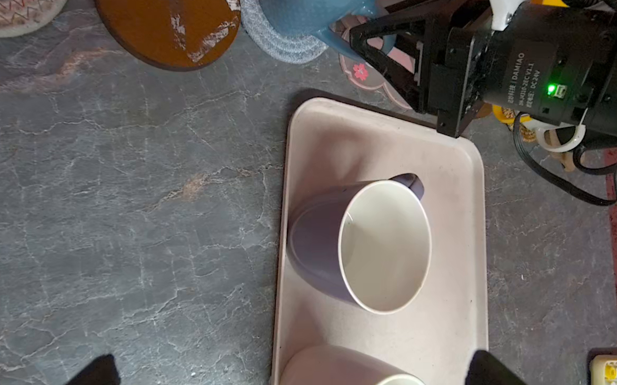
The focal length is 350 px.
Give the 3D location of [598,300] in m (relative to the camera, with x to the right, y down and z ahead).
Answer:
(0.461, 0.159, 0.600)

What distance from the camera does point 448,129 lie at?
0.228m

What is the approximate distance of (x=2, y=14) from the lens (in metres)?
0.207

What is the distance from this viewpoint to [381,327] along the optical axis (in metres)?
0.360

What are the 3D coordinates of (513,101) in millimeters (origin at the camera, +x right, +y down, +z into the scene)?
(119, -51, 211)

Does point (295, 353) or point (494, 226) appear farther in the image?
point (494, 226)

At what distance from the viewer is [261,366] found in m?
0.295

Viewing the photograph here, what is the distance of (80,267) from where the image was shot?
0.231 m

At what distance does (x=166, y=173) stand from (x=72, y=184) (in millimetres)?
61

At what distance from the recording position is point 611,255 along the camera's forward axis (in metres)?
0.637

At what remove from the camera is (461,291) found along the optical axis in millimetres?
425

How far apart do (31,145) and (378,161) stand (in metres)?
0.292

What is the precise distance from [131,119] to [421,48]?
20.6 centimetres

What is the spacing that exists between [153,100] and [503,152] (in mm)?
445

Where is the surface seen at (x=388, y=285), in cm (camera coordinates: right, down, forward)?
(6.1, 6.7, 28.3)

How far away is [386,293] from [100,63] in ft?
0.858

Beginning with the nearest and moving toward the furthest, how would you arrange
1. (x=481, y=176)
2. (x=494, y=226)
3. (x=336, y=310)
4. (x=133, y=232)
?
(x=133, y=232)
(x=336, y=310)
(x=481, y=176)
(x=494, y=226)

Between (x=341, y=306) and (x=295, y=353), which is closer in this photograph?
(x=295, y=353)

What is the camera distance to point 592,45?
0.602 ft

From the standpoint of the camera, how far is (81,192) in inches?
9.14

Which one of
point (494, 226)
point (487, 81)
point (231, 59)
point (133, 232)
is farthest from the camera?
point (494, 226)

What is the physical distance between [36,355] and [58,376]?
0.061 ft

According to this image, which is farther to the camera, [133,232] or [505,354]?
[505,354]
